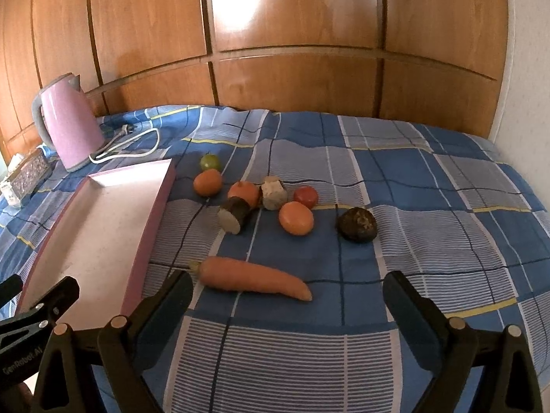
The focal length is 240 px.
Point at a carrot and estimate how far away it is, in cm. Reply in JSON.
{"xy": [222, 273], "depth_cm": 19.3}
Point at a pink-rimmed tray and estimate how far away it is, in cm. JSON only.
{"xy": [99, 242], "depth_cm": 24.2}
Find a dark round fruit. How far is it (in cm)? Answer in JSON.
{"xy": [357, 224], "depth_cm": 23.9}
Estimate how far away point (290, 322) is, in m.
0.177
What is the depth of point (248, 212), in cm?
26.1
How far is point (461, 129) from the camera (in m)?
0.510
